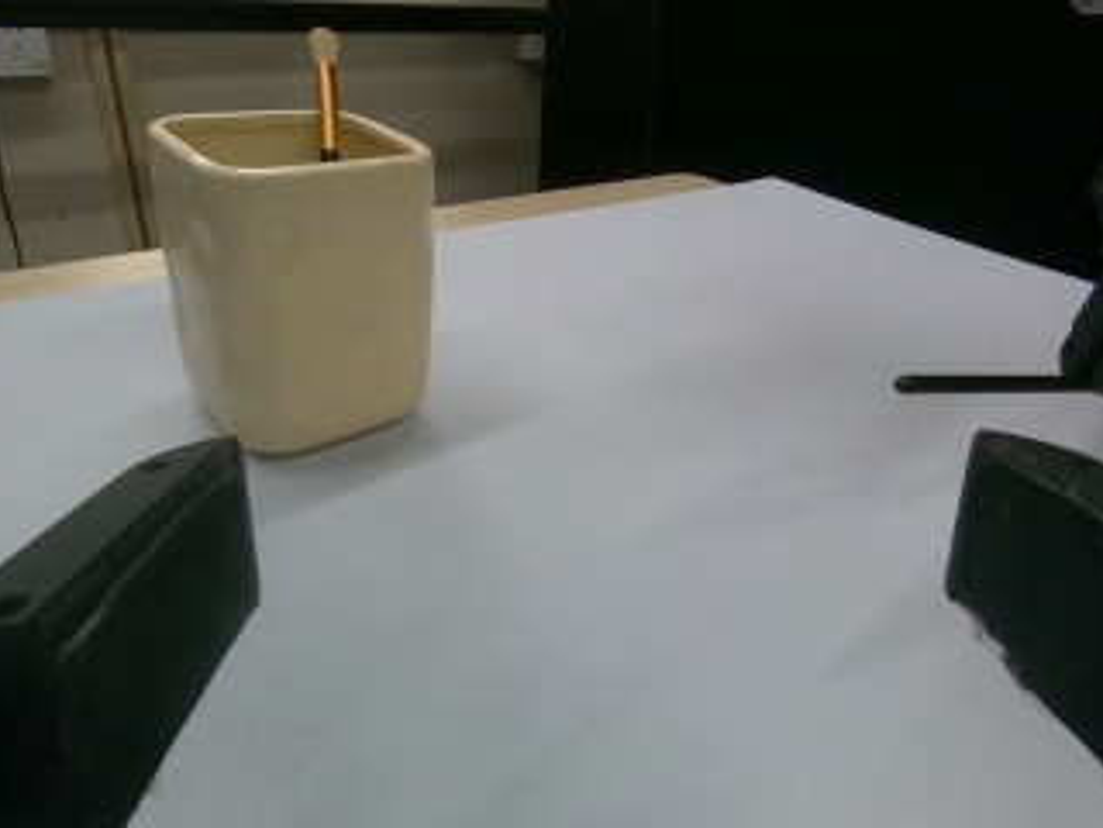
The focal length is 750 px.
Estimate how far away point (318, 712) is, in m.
0.197
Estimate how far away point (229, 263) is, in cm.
23.6
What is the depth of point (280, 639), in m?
0.215
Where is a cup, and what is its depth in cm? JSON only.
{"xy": [298, 232], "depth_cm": 23.7}
